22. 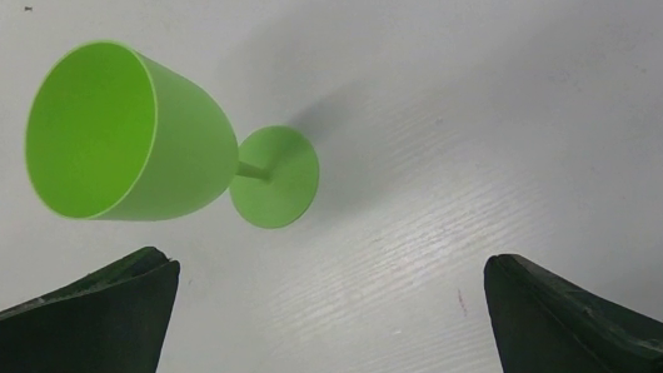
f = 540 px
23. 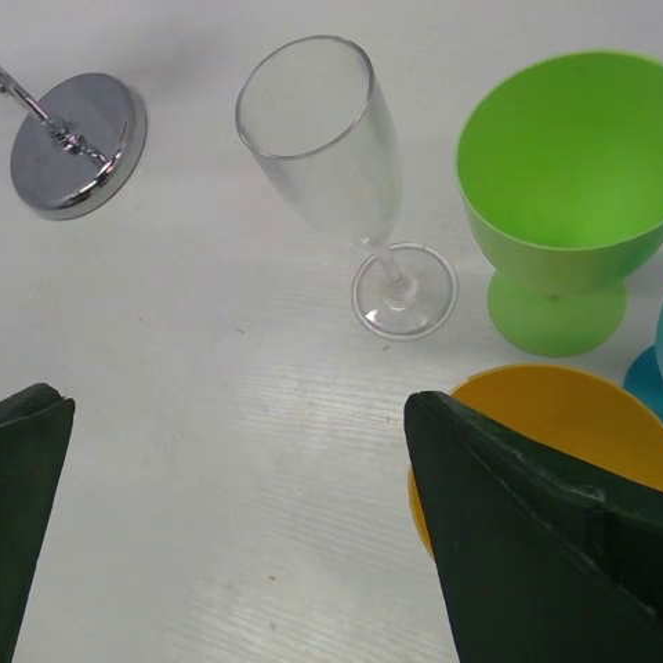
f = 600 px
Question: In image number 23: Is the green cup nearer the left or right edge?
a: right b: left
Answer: a

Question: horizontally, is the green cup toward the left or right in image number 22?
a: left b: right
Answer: a

